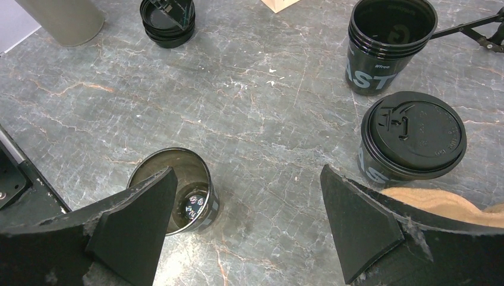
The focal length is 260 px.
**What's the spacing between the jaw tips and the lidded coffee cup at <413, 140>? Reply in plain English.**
About 172 mm from the lidded coffee cup at <413, 140>.

